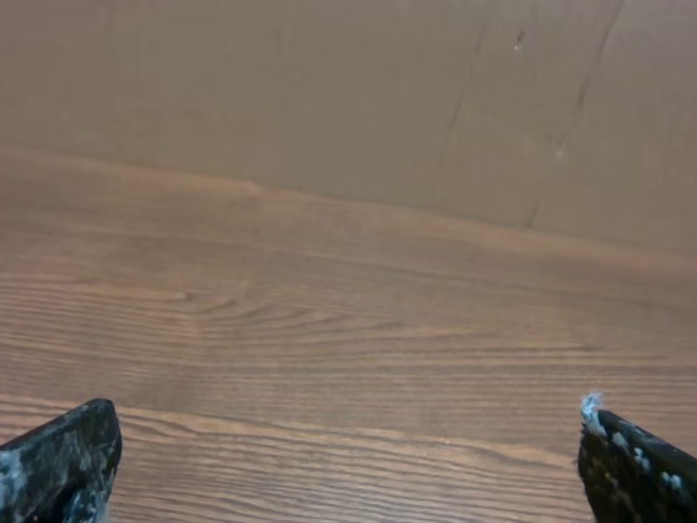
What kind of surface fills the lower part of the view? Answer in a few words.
A brown wood-grain surface
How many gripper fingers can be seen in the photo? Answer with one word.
Two
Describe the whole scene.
A bare brown surface with visible wood grain meets a plain grey-brown panel with some dark scuffs on it. The dark, worn tips of the gripper show at the lower left and lower right, with pale bluish marks on them. Nothing is being held, and no loose objects lie between the tips.
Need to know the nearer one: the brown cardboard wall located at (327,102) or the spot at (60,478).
That would be the spot at (60,478).
